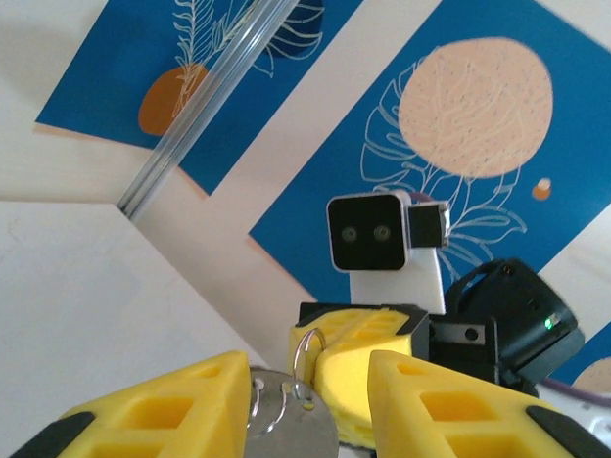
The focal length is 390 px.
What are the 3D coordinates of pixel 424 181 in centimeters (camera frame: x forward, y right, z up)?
(66.6, 20.5, 8.2)

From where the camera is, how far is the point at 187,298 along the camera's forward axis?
26.39 inches

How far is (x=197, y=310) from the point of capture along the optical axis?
664 mm

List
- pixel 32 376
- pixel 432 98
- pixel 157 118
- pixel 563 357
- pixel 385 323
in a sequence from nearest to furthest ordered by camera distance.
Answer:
1. pixel 385 323
2. pixel 563 357
3. pixel 32 376
4. pixel 432 98
5. pixel 157 118

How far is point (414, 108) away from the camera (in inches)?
26.24

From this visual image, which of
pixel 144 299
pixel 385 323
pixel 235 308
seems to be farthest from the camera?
pixel 235 308

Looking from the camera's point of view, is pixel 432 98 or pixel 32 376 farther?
pixel 432 98

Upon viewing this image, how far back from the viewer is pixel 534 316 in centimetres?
23.6

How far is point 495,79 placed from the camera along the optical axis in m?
0.632

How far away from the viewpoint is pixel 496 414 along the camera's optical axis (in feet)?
0.206

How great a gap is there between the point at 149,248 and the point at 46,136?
0.828 feet

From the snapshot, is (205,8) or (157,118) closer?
(205,8)

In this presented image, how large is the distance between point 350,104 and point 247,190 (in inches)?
9.93

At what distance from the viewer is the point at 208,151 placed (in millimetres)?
771

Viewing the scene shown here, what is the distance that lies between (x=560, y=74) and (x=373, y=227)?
1.971 ft

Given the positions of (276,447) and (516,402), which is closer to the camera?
(516,402)

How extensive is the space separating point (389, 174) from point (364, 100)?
0.141 meters

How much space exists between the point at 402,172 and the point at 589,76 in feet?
1.040

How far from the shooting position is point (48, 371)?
39.5 cm

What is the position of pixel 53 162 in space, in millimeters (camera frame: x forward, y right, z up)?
(590, -392, 103)

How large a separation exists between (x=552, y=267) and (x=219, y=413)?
2.264 ft

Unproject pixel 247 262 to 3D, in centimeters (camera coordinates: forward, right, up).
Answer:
(75.6, -11.4, -6.6)

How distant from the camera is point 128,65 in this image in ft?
1.878
